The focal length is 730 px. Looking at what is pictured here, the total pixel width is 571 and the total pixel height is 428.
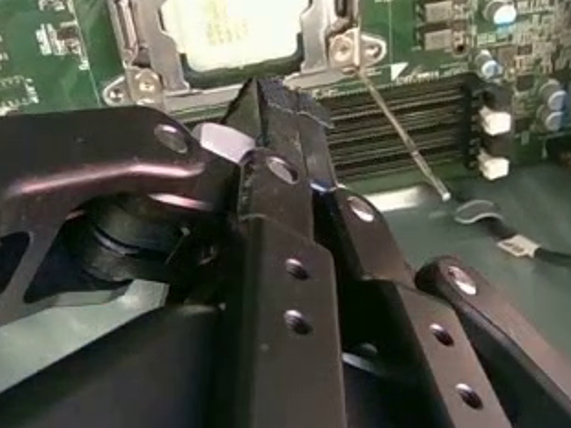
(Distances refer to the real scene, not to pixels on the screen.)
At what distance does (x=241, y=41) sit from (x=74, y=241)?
0.154 meters

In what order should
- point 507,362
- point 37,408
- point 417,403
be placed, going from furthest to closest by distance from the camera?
point 507,362 > point 417,403 > point 37,408

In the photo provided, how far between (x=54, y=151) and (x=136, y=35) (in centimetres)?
15.7

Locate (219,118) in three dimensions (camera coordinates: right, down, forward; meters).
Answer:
(-0.025, -0.036, 0.270)

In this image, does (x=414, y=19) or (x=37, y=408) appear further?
(x=414, y=19)

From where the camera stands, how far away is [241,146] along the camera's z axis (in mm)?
131

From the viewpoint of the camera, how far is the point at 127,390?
0.237 ft

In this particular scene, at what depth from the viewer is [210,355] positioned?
8.2 cm

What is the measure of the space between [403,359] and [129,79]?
0.604 feet

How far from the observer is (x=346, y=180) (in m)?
0.294

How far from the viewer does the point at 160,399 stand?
0.073 meters

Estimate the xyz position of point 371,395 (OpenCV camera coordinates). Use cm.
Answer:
(1.0, 2.2, 9.0)

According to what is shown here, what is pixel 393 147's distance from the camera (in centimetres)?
28.7

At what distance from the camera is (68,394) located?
68 millimetres

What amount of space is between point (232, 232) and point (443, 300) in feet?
0.116

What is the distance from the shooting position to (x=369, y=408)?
0.287 ft

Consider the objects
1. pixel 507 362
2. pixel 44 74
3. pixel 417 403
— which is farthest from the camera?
pixel 44 74

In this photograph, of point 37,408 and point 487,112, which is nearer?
point 37,408

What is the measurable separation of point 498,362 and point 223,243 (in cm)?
4.3

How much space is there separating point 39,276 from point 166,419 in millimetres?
37

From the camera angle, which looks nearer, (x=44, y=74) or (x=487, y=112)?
(x=44, y=74)

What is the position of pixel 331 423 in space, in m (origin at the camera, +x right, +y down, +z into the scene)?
(0.004, 0.020, 0.072)

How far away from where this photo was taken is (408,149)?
0.289 metres
